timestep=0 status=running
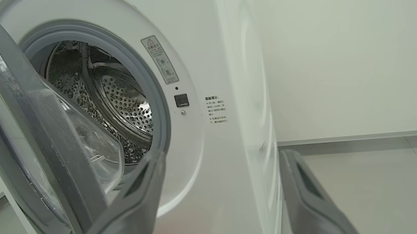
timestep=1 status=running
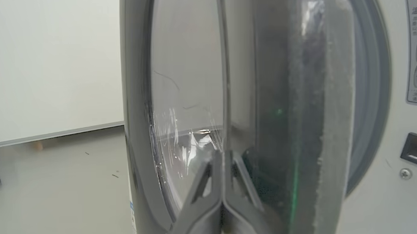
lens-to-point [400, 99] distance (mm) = 218
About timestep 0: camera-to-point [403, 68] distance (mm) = 918
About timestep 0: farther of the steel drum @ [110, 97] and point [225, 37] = steel drum @ [110, 97]
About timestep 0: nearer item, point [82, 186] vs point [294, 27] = point [82, 186]
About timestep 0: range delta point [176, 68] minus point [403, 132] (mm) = -503
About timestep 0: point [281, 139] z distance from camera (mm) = 1102
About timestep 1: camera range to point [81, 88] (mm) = 1119
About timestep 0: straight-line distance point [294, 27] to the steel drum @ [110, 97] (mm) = 606
